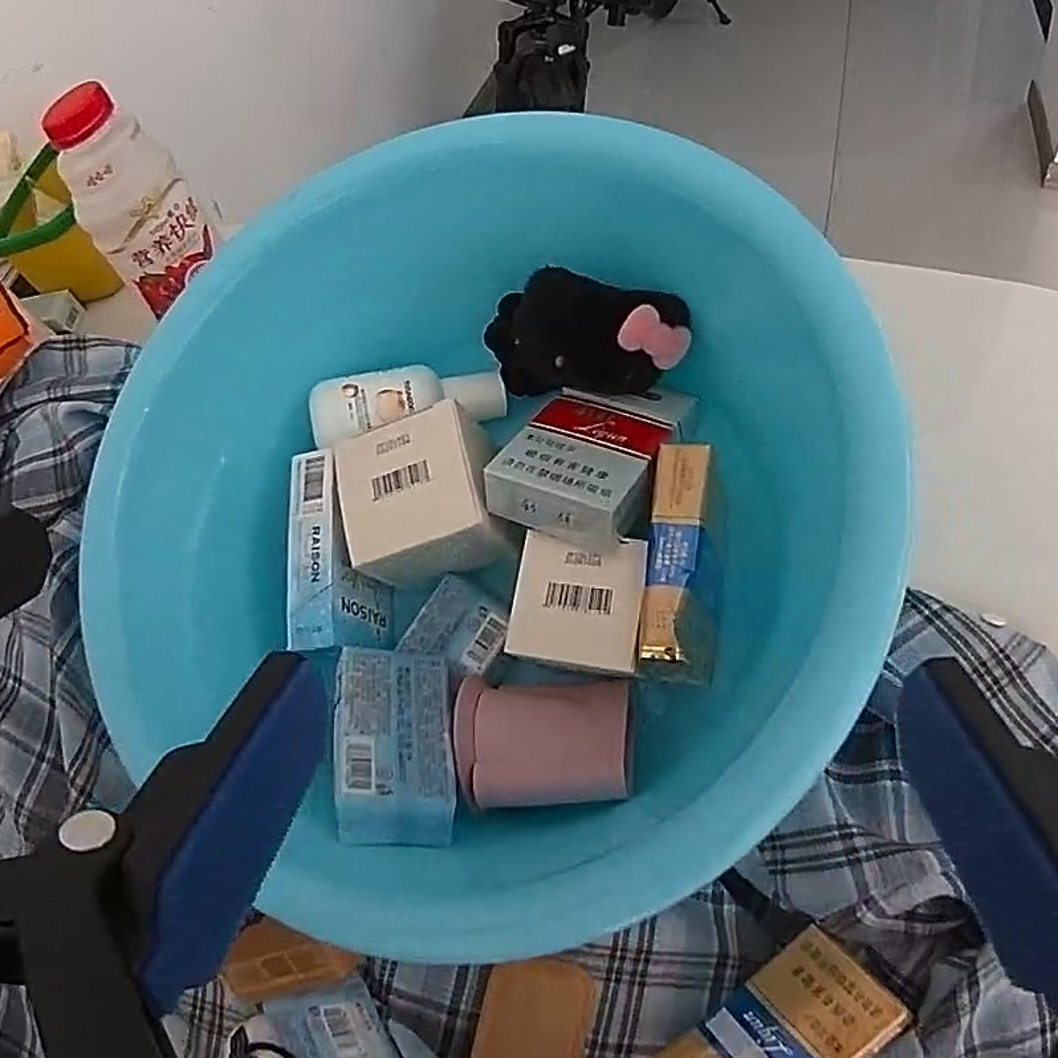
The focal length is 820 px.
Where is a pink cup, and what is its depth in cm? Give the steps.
Position in the image: (545, 741)
Edges: (452, 741), (633, 741)
Size in the image = 633 - 452 = 181 px
Actual size ≈ 6.4 cm
Depth = focal length · actual size / size in the image = 820 · 6.4 / 181 = 29.0 cm
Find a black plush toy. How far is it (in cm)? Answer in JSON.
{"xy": [591, 337], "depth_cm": 31.5}
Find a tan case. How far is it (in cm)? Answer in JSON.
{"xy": [532, 1026], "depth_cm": 24.7}
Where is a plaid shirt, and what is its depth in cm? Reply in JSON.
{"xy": [943, 987], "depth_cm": 22.3}
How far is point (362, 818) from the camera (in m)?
0.24
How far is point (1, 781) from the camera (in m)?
0.30
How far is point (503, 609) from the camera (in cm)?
32.6
